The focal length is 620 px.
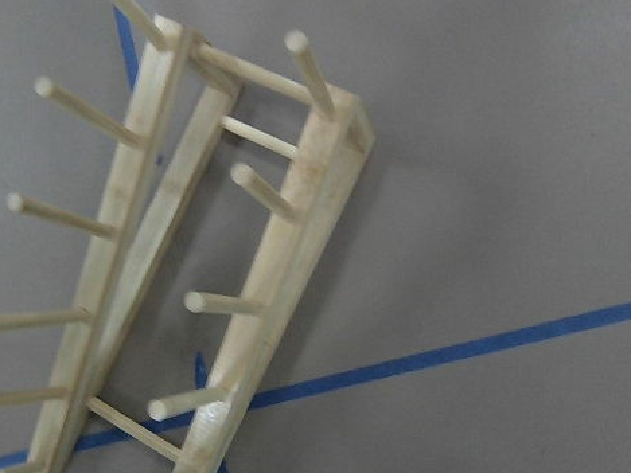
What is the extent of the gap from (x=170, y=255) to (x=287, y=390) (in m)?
0.12

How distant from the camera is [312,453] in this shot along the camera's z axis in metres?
0.40

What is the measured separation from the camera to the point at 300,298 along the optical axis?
0.41 metres

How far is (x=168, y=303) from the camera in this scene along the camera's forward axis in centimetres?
43.2

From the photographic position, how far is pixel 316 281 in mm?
411

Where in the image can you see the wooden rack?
(291, 276)

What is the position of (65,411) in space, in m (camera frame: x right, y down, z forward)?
(-0.167, 0.117, 0.409)

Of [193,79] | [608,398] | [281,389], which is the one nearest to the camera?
[608,398]

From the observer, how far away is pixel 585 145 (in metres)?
0.39

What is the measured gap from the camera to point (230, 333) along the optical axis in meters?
0.36

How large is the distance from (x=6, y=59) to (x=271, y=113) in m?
0.23

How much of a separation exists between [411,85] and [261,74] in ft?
0.34

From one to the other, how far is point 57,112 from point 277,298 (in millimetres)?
250

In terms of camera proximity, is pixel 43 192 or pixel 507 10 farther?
pixel 43 192

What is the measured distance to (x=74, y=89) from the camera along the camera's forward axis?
1.549 ft

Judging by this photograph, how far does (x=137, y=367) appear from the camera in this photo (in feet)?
1.41

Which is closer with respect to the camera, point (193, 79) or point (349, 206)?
point (349, 206)

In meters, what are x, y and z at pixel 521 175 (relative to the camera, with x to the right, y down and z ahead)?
(0.128, -0.038, 0.395)
